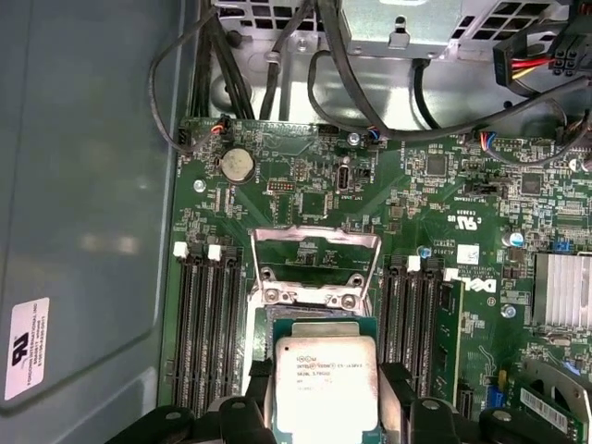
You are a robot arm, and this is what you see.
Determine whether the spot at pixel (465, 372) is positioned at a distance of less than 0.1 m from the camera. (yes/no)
no
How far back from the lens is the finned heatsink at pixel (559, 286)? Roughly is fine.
The camera is 0.21 m from the finned heatsink at pixel (559, 286).
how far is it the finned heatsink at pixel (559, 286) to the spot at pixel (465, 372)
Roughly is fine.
Around 0.07 m, point to point.
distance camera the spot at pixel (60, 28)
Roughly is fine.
Roughly 0.12 m.
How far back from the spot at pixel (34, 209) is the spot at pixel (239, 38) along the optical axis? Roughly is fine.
Around 0.13 m deeper.
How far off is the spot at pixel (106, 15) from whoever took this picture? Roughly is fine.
Approximately 0.15 m.
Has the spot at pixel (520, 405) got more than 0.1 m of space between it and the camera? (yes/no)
yes
